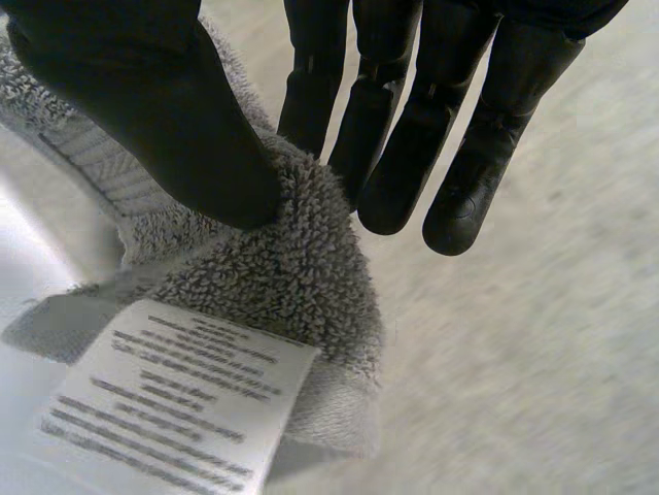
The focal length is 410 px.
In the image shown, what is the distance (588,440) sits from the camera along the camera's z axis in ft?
1.686

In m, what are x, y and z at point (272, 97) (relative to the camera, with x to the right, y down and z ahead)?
(-0.084, -0.230, 0.635)

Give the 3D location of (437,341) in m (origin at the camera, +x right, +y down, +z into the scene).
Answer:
(0.153, 0.134, 0.558)

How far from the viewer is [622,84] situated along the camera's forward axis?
54.8 cm

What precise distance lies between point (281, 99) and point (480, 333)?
0.453 metres

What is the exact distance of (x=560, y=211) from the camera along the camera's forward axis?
0.546 m

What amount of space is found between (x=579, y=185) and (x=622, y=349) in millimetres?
220

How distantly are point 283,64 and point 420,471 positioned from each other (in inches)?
24.79

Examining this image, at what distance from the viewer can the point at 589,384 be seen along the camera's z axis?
0.520 metres

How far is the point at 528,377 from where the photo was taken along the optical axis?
1.749 ft

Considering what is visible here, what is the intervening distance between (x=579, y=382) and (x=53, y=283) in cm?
74.8

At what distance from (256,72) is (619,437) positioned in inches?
28.31

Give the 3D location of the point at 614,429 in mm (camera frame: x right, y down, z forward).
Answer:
(366, 235, 510)

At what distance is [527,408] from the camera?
0.530 m

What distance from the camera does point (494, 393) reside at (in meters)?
0.539

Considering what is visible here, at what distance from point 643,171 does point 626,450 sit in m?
0.359

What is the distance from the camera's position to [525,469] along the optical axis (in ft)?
1.718

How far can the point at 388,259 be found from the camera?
1.903ft
